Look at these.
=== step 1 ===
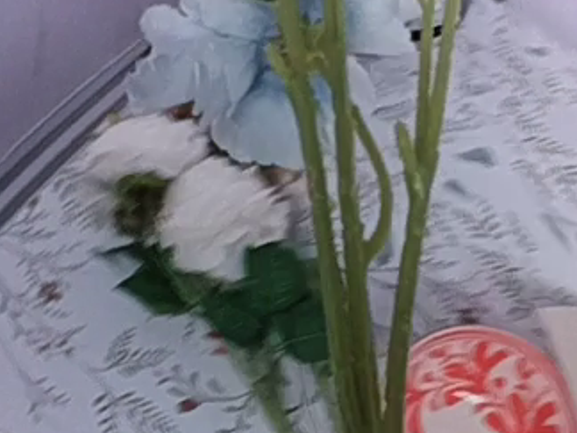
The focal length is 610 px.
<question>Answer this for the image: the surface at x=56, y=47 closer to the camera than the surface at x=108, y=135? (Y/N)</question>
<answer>N</answer>
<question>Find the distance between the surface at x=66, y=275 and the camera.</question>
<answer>33.9 cm</answer>
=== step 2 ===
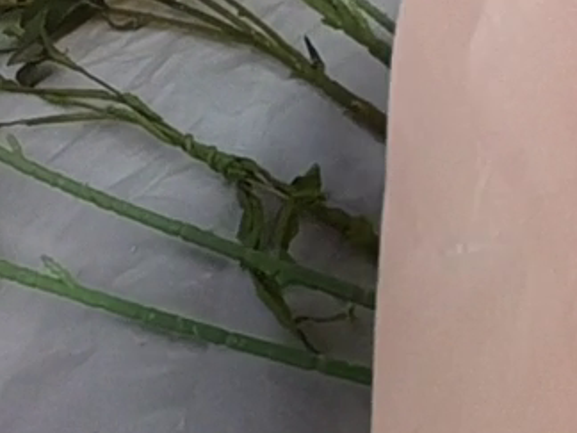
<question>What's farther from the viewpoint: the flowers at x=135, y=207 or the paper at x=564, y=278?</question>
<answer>the flowers</answer>
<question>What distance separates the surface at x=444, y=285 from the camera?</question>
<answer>9.2 cm</answer>
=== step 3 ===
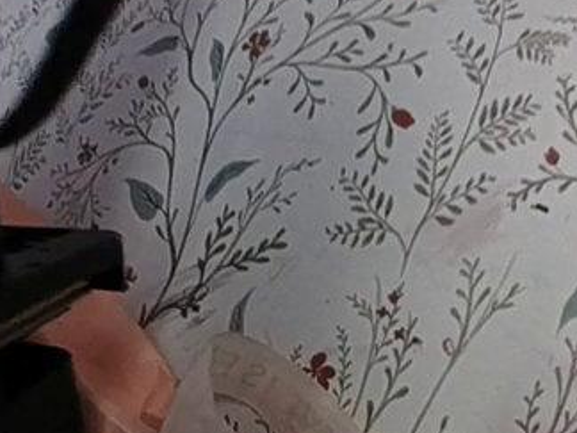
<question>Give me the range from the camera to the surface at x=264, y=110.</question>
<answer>26.3 cm</answer>
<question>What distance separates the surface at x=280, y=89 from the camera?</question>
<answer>26.5 cm</answer>
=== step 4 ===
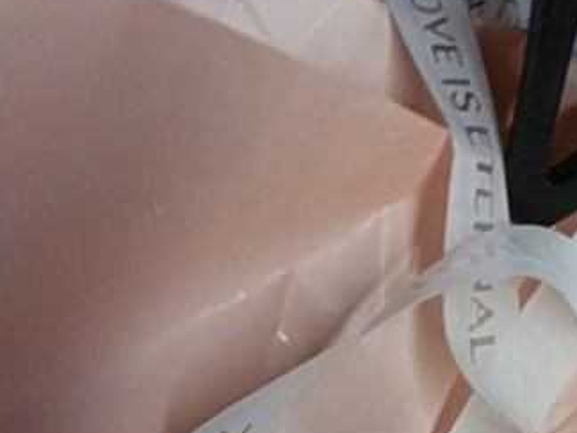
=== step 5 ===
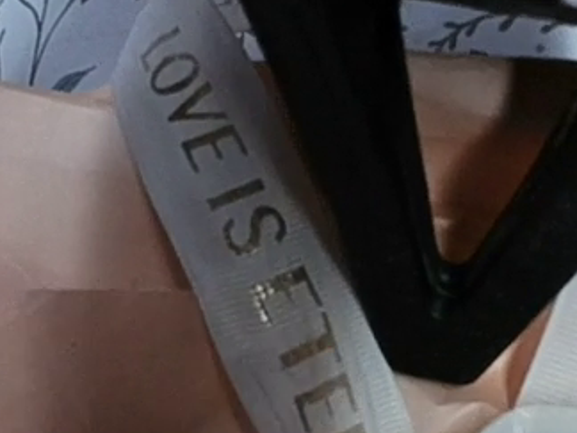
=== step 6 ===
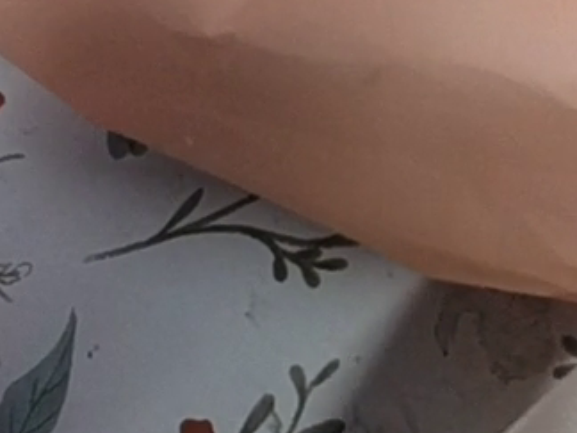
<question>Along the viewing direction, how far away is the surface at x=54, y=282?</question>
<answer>10.9 cm</answer>
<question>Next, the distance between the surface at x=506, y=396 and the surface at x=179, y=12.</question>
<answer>8.4 cm</answer>
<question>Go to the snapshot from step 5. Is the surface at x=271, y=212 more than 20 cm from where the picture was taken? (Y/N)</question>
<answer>N</answer>
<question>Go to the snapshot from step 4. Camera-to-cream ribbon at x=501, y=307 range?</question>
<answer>14.5 cm</answer>
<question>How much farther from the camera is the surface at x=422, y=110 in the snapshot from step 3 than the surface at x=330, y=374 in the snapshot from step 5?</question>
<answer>13.7 cm</answer>
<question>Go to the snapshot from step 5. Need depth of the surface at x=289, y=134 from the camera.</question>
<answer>9.7 cm</answer>
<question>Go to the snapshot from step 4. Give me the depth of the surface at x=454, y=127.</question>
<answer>14.9 cm</answer>
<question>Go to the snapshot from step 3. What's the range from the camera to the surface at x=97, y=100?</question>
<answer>32.7 cm</answer>
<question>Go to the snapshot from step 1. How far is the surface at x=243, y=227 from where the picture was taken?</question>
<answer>31.1 cm</answer>
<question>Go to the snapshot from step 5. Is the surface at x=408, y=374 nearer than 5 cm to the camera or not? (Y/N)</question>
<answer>N</answer>
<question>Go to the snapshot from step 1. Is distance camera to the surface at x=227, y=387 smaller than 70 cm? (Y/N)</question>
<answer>Y</answer>
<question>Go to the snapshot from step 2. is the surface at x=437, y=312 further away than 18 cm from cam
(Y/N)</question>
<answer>N</answer>
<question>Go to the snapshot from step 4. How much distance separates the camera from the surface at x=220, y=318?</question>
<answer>15.0 cm</answer>
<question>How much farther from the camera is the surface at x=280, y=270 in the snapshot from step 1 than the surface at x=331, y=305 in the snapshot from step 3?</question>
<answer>10.7 cm</answer>
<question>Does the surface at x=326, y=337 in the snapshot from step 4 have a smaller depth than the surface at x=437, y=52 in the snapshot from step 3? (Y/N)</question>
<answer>Y</answer>
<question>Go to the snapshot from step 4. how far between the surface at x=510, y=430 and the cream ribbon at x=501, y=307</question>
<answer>3.2 cm</answer>
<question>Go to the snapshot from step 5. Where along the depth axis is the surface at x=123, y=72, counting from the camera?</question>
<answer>11.1 cm</answer>
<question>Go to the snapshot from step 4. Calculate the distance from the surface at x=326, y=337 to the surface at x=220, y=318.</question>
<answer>2.7 cm</answer>
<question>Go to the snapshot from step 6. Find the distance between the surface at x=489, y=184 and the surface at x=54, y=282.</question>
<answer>7.9 cm</answer>
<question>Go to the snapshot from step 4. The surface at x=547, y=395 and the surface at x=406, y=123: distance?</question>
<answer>8.0 cm</answer>
